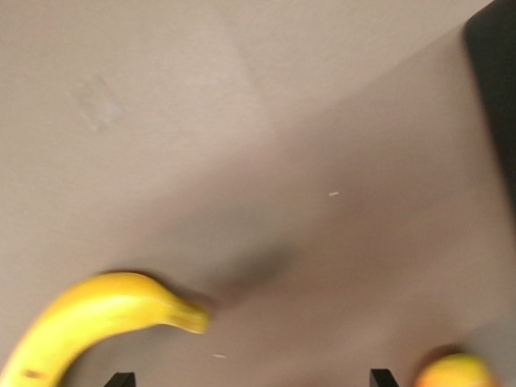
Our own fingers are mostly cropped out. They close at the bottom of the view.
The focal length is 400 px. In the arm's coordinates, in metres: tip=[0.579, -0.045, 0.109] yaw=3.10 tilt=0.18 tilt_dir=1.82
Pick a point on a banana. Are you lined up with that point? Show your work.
Banana: at (110, 305)
Spot straight below the gripper: (256, 277)
Offset right in the image: about -0.091 m
Offset up in the image: about -0.003 m
Image right, in the arm's axes = (cos(yaw), sin(yaw)) = (cos(3.10), sin(3.10)) = (-0.999, 0.042)
Image up, in the arm's axes = (-sin(yaw), cos(yaw)) = (-0.042, -0.999)
Move = offset right * image right + offset up * image up = -0.091 * (-0.999, 0.042) + (-0.003) * (-0.042, -0.999) = (0.091, -0.001) m
Goal = tip + move = (0.579, -0.045) + (0.091, -0.001) = (0.670, -0.046) m
Distance to move = sqrt(0.091^2 + (-0.001)^2) = 0.091 m
Lined up (within 0.02 m)? 0.091 >= 0.02, so no
